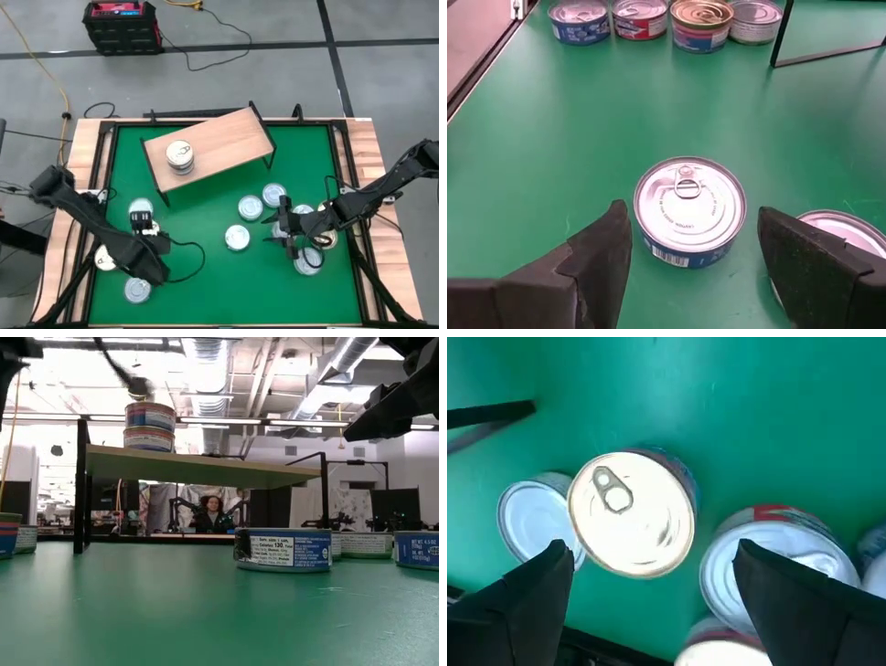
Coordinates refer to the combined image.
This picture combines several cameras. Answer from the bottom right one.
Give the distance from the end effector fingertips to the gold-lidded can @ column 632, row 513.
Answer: Approximately 8.6cm.
